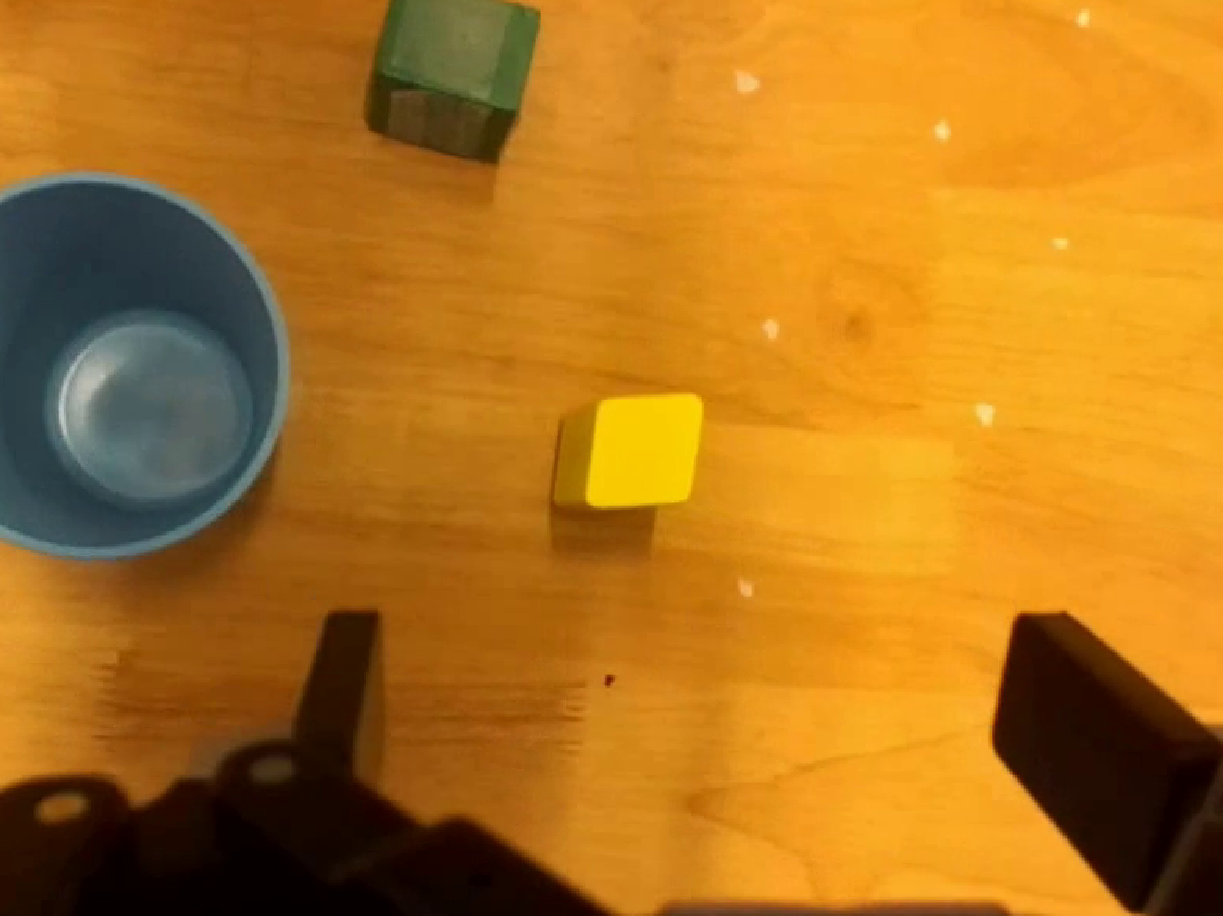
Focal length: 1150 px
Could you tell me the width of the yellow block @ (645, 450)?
Approximately 4.1 cm.

